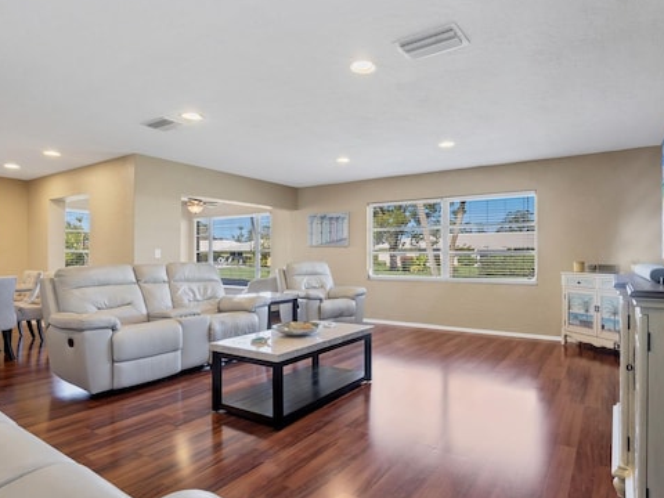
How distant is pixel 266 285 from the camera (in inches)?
233

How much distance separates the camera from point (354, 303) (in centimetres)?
552

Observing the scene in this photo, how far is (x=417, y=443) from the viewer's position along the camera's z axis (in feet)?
7.76

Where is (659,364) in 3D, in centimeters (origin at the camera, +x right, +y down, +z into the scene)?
(118, 42, 137)

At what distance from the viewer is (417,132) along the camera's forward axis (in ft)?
13.4

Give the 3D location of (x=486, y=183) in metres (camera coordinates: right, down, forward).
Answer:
(2.18, -0.92, 5.55)

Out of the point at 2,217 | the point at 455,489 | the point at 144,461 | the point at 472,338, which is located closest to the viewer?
the point at 455,489

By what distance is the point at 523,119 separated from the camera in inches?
141

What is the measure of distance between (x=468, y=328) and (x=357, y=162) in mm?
2834

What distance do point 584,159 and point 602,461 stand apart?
3.91 metres

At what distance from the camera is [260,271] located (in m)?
8.85

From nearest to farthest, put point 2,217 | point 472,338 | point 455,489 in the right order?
point 455,489, point 472,338, point 2,217

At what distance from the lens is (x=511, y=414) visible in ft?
8.98

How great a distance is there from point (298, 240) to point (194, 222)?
3493 millimetres

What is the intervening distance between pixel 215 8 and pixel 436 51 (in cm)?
126

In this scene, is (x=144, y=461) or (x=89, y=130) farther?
(x=89, y=130)

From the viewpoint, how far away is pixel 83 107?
3.61 metres

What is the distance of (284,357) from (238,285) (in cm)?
681

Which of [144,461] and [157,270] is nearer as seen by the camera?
[144,461]

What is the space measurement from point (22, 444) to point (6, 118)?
3.82 m

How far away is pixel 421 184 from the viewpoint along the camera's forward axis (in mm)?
6166

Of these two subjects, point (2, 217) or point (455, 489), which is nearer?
point (455, 489)

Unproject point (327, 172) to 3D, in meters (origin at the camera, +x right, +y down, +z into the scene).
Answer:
(-0.05, -1.16, 6.17)
